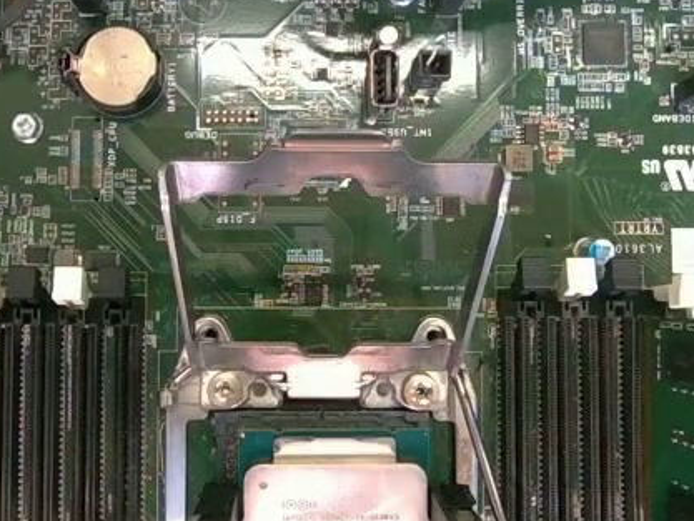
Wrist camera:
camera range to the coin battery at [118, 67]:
6.2 inches
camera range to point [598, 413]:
6.5 inches
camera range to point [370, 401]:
6.3 inches
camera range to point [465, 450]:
6.4 inches
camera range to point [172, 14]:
6.5 inches
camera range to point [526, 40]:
6.7 inches
